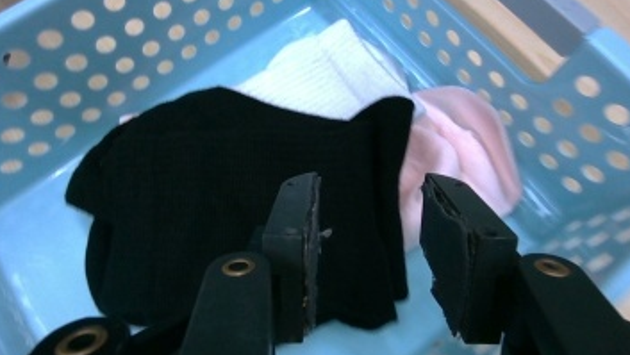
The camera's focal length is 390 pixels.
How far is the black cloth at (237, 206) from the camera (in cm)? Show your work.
Physical span ~ 14.6 cm
Edges: (72, 204), (396, 209)
Apparent span = sqrt((396 - 72)**2 + (209 - 204)**2) = 324 px
Distance = focal length * physical span / apparent span = 390 * 14.6 / 324 = 17.6 cm
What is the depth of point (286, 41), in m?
0.234
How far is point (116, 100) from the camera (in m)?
0.203
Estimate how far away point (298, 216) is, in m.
0.081
